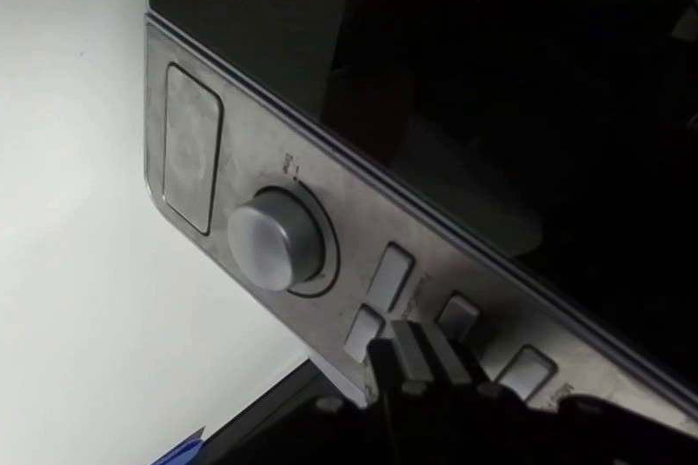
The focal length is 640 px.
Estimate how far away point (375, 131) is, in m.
0.162
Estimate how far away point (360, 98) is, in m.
0.161
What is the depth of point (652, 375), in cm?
13.8
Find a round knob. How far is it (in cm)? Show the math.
Pixel: (277, 247)
Edges: (252, 199), (298, 283)
Size in the image = sqrt((298 - 252)^2 + (283 - 199)^2) = 96 px
Real size ≈ 3.0 cm
Distance = focal length * real size / size in the image = 640 * 3.0 / 96 = 20.0 cm
